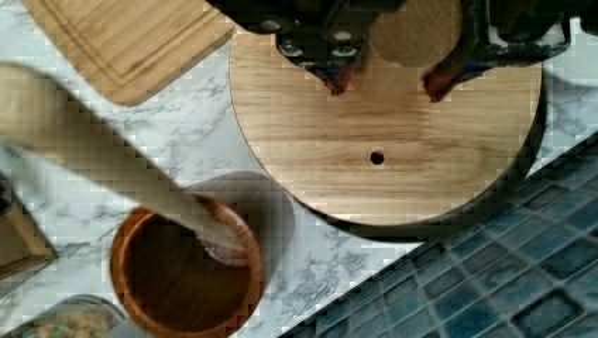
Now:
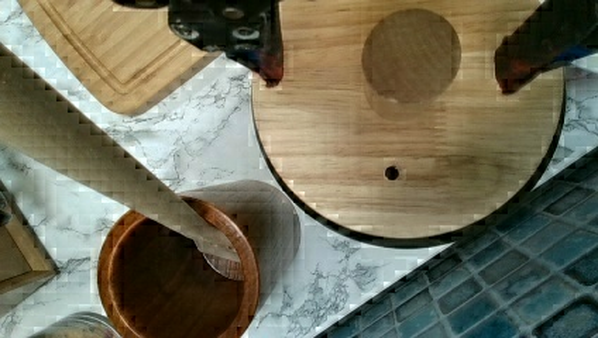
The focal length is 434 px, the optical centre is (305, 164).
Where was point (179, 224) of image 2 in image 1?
[193, 222]
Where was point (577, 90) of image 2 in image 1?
[555, 96]
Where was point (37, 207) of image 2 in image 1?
[36, 195]
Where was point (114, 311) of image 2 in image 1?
[126, 299]
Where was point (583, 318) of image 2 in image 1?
[556, 309]
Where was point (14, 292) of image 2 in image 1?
[14, 276]
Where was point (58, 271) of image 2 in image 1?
[57, 255]
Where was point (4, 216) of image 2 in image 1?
[6, 205]
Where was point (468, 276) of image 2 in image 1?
[452, 266]
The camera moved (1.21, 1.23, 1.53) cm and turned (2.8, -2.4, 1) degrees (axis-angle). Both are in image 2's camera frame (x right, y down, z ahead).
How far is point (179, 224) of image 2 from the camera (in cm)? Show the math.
Same point in image 1: (193, 222)
Lens distortion: small
Without the rotation = (193, 222) rotated by (-2.8, 2.4, -1) degrees = (213, 245)
Shift in x = 213 − 179 = 34 px
Pixels from centre = 213 − 305 = -92 px
Depth = (focal length × move right − pixels from centre × move ahead) / shift = (434 × 1.21 − (-92) × 1.53) / 34 = (525.14 − (-140.76)) / 34 = 665.9 / 34 = 19.6 cm
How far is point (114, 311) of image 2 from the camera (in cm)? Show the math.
Same point in image 1: (126, 299)
Lens distortion: small
Without the rotation = (126, 299) rotated by (-2.8, 2.4, -1) degrees = (147, 323)
Shift in x = 147 − 114 = 33 px
Pixels from centre = 147 − 305 = -158 px
Depth = (focal length × move right − pixels from centre × move ahead) / shift = (434 × 1.21 − (-158) × 1.53) / 33 = (525.14 − (-241.74)) / 33 = 766.88 / 33 = 23.2 cm
